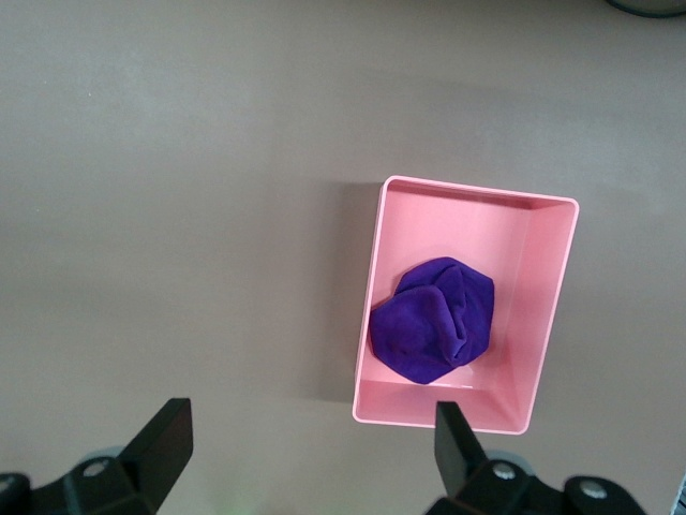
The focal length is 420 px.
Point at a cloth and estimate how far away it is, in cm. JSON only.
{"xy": [435, 320], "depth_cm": 58.1}
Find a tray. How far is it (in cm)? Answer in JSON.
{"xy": [456, 225], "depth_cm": 59.5}
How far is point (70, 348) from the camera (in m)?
0.609
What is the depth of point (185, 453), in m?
0.146
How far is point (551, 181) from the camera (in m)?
0.587
